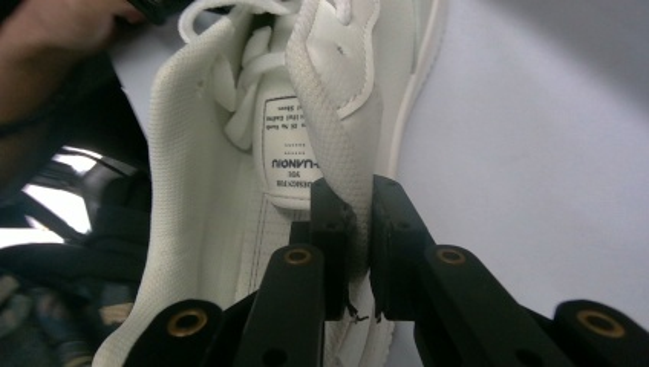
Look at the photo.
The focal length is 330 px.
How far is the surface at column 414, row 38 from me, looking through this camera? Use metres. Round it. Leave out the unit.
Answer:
0.18
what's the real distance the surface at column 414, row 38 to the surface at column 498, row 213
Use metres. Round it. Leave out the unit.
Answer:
0.10
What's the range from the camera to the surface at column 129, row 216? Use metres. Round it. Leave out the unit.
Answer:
0.31
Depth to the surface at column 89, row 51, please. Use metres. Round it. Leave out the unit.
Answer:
0.27
